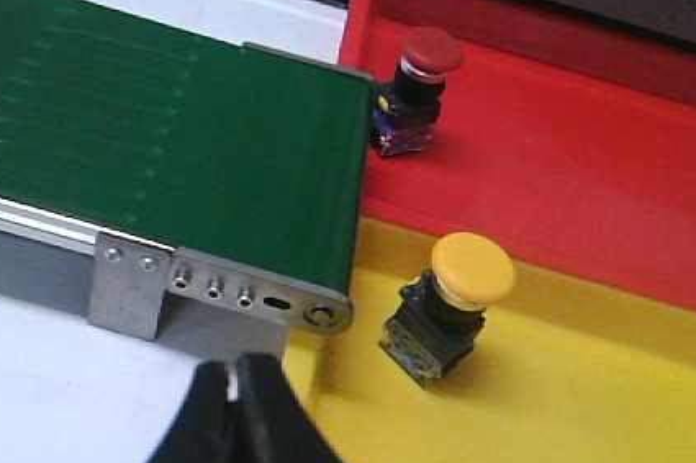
width of the red button located at x=431, y=49?
[a] 2 cm
[b] 3 cm
[b]
Give an estimate of the distance between the yellow button located at x=472, y=269 and the red tray located at x=595, y=148.
[a] 25 cm
[b] 69 cm
[c] 41 cm
[d] 115 cm
[a]
